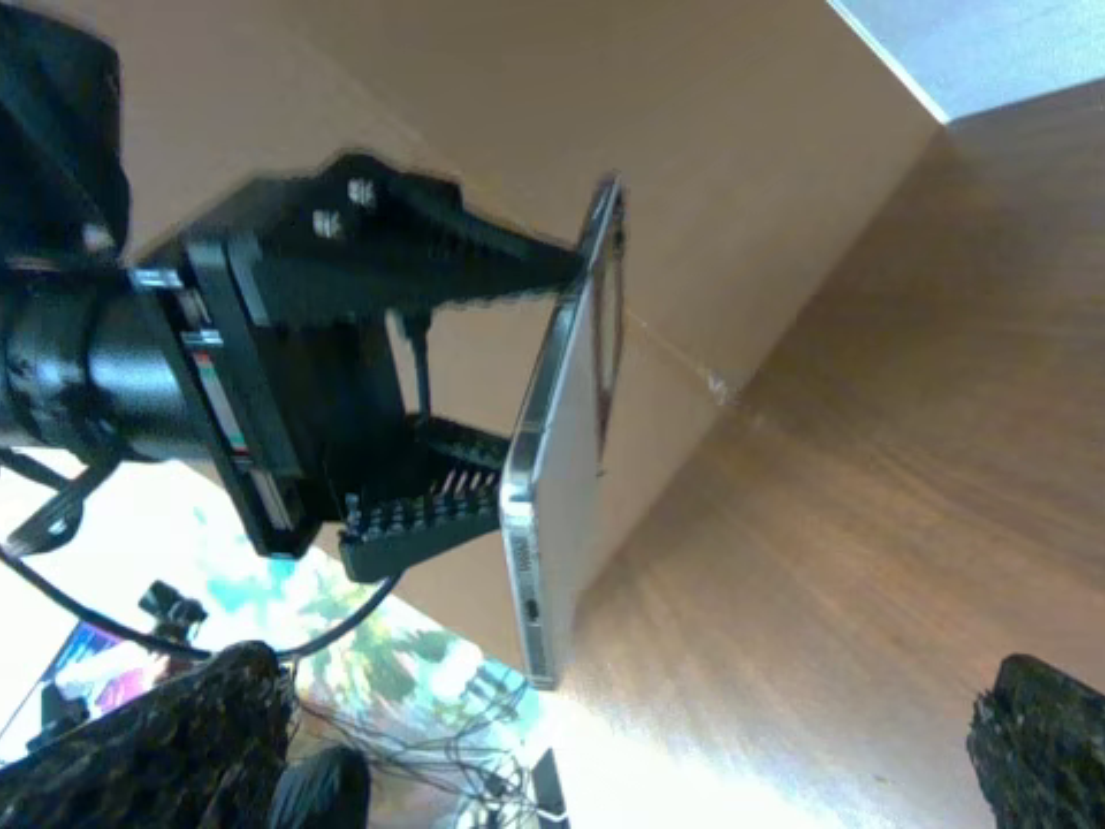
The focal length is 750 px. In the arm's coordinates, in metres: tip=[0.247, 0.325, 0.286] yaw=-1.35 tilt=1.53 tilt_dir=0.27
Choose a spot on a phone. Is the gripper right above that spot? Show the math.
Phone: pixel (553, 459)
Going straight down, the gripper lands: below the image
Error right in the image ≈ -0.023 m
Error up in the image ≈ 0.074 m
Image right, in the arm's axes = (cos(yaw), sin(yaw)) = (cos(-1.35), sin(-1.35)) = (0.219, -0.976)
Image up, in the arm's axes = (-sin(yaw), cos(yaw)) = (0.976, 0.219)
Move = error right * image right + error up * image up = -0.023 * (0.219, -0.976) + 0.074 * (0.976, 0.219) = (0.067, 0.039) m
New position = tip + move = (0.247, 0.325) + (0.067, 0.039) = (0.314, 0.364) m
Length of the move = sqrt(0.067^2 + 0.039^2) = 0.078 m
Lined up (within 0.02 m)? 0.078 >= 0.02, so no
